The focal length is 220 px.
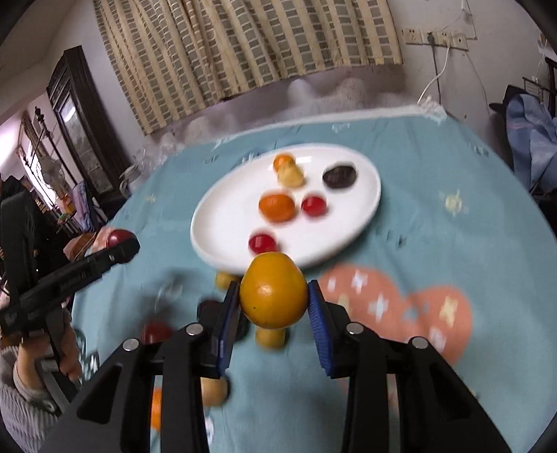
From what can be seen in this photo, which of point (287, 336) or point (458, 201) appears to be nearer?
point (287, 336)

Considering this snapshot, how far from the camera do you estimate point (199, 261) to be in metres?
0.283

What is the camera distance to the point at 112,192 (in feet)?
4.538

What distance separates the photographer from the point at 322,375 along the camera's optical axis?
139 mm

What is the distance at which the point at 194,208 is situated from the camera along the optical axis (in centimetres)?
39.1

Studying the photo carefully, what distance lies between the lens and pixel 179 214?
393 millimetres

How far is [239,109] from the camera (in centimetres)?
103.5

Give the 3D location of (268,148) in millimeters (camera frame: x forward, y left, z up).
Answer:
(444, 20, 162)

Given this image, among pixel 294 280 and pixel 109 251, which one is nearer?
pixel 294 280

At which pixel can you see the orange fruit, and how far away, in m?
(273, 289), 0.103 m

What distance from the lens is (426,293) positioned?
0.153 m

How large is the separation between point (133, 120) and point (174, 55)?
0.665 metres

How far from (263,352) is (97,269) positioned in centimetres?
15.5

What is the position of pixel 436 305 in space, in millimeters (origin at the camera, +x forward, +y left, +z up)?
(141, -131, -65)

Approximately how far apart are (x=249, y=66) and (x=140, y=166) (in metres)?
0.756

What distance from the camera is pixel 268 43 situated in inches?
28.58

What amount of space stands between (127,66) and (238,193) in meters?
1.320

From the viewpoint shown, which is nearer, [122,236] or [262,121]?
[122,236]
